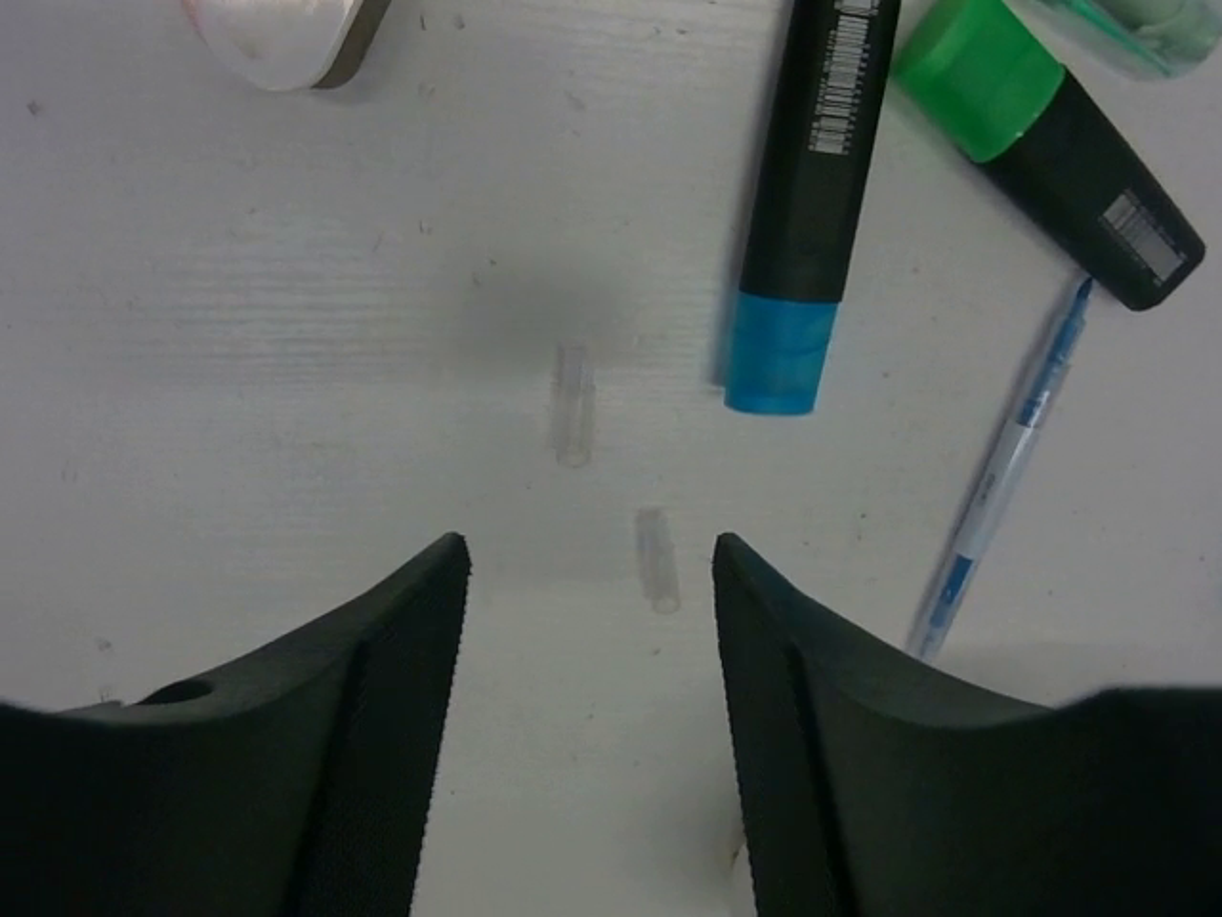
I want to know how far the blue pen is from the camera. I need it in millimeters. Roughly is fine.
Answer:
approximately 233 millimeters
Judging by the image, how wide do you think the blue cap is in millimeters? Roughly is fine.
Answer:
approximately 25 millimeters
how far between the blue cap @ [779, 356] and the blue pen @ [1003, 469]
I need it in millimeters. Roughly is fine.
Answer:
approximately 92 millimeters
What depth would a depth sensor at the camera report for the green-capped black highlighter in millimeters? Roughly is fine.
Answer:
approximately 179 millimeters
